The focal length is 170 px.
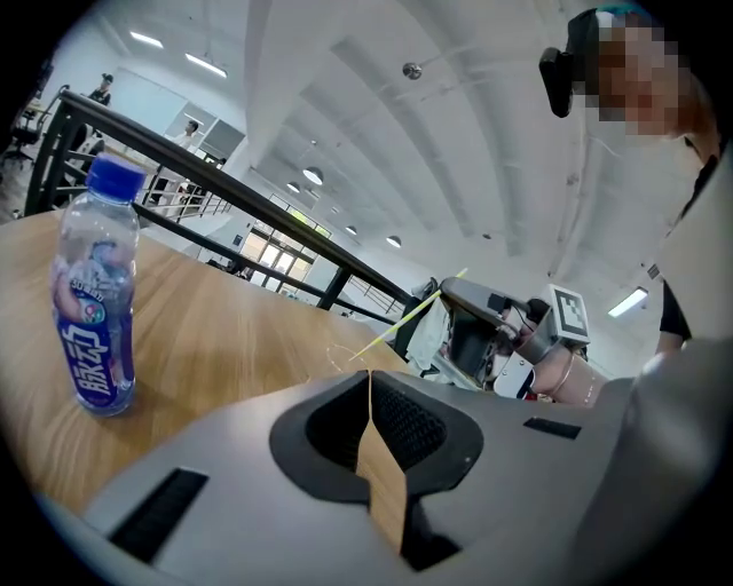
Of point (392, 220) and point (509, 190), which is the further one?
point (392, 220)

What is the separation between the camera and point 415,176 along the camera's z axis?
12.486 feet

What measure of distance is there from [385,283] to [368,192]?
5532mm

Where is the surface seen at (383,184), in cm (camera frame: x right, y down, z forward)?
(45.1, -320.0, 469.2)

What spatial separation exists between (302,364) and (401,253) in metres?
6.278

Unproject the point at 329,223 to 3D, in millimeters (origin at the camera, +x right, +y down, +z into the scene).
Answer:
(-1679, -2940, 7116)

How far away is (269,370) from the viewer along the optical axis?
0.265m

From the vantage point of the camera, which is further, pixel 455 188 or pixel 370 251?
pixel 370 251

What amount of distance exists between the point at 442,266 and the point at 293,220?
559.6cm

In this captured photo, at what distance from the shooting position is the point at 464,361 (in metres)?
0.217

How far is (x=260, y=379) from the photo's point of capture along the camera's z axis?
9.25 inches

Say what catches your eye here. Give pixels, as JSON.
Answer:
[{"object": "straw", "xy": [396, 325]}]

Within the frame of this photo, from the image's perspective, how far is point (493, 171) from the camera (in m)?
2.395

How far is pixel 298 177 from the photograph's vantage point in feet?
17.749

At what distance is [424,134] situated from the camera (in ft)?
8.422

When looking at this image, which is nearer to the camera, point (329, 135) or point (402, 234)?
point (329, 135)

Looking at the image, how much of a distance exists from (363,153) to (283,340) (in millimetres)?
4981

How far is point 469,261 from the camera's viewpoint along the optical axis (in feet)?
16.273
